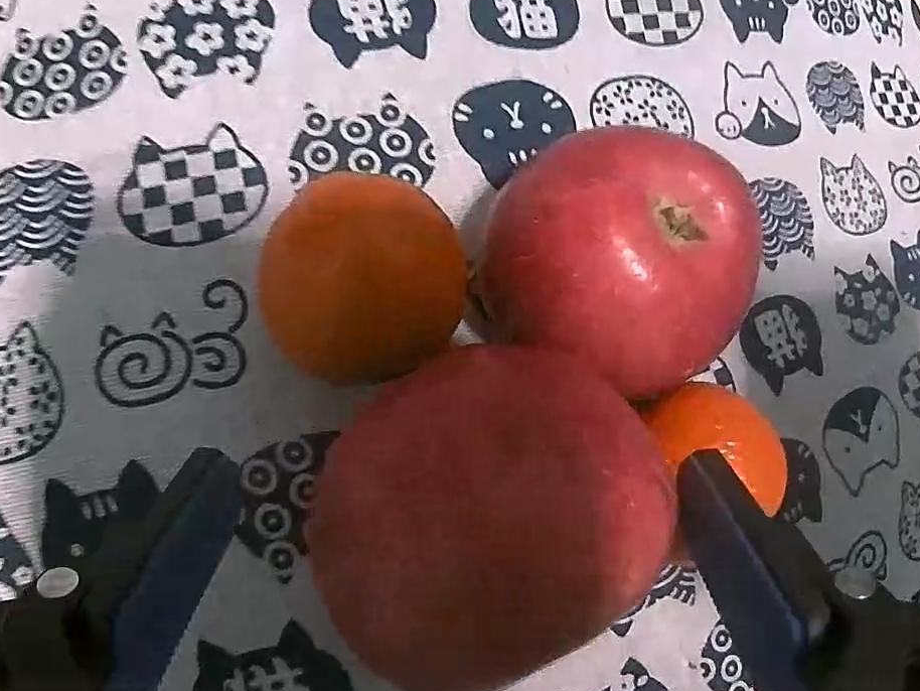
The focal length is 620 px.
[request] Which side of the apple seen at (622, 245), right or left from the camera's view, can a gripper come in from sideways with no risk of bumping the orange seen at (359, 267)?
[reply] right
[request] A list of the two items meant to run from left to right was accidentally written right to left. Which item heads that mistaken list, the orange seen at (359, 267) or the apple seen at (622, 245)?
[reply] the apple
